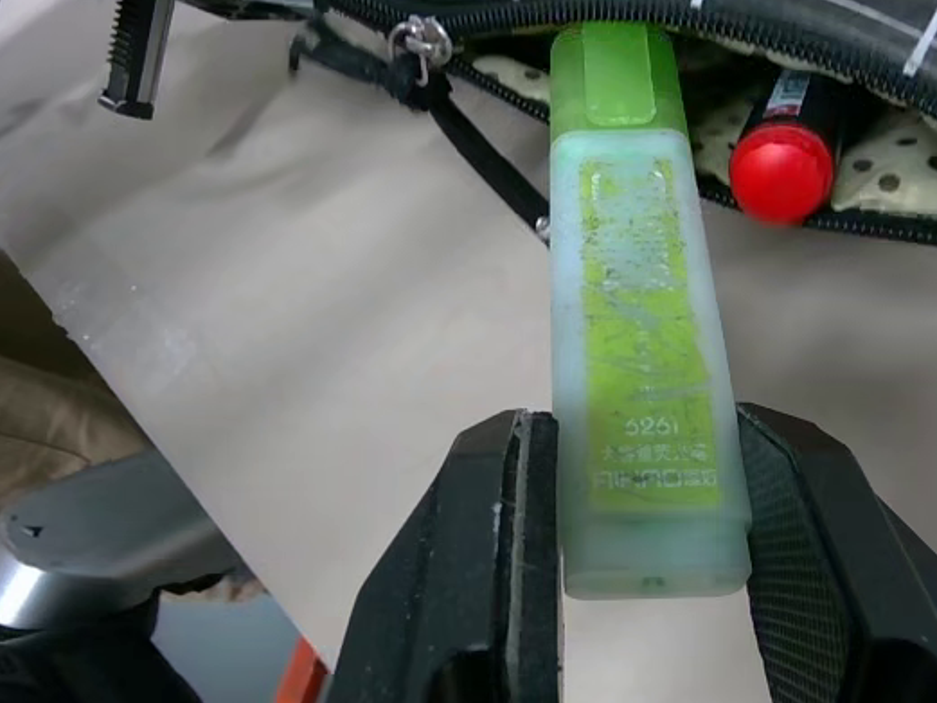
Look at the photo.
Input: To pick up the light-green highlighter, how wide is it across?
Output: It's about 2.4 cm across.
Input: Which one is more in the foreground, the red marker or the light-green highlighter?
Output: Going with the light-green highlighter.
